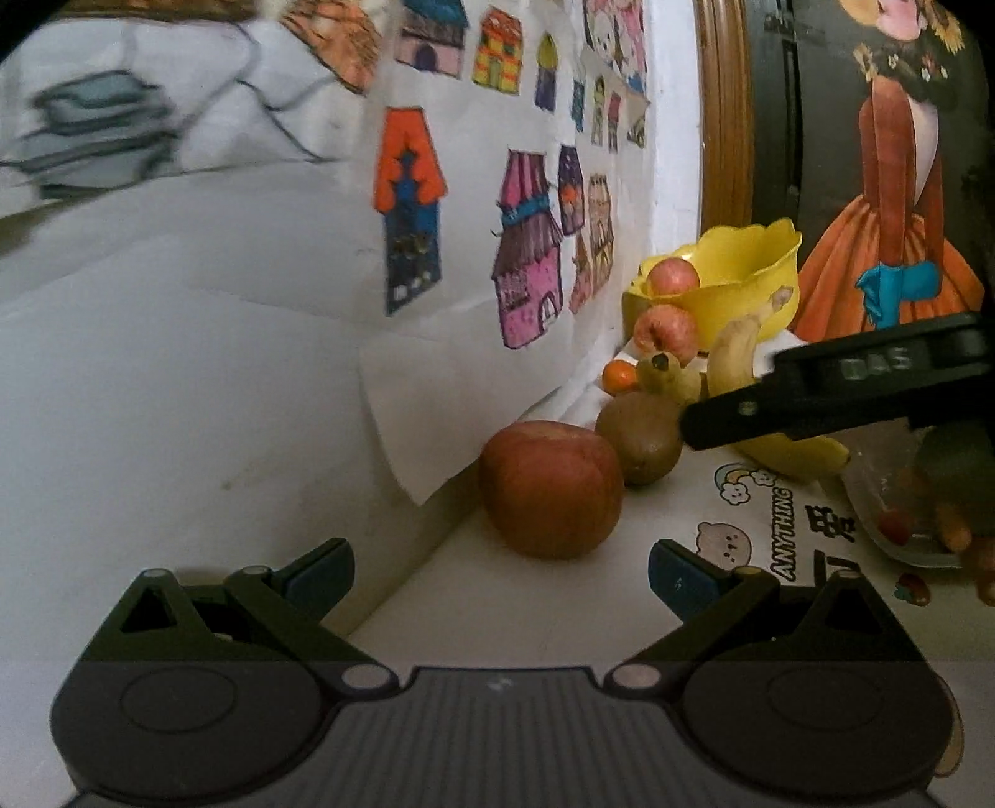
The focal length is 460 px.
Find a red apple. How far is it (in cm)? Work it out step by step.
Pixel: (551, 481)
Edge pixels: (481, 490), (624, 490)
Size in pixels = 624 − 481 = 143 px
Real size ≈ 6.5 cm
Distance = focal length × real size ÷ size in pixels = 460 × 6.5 ÷ 143 = 20.9 cm
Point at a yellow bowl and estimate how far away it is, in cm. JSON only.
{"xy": [744, 259], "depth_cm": 50.3}
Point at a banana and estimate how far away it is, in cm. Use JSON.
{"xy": [813, 459], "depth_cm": 25.1}
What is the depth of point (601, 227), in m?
0.352
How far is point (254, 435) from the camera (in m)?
0.124
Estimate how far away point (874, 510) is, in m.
0.215
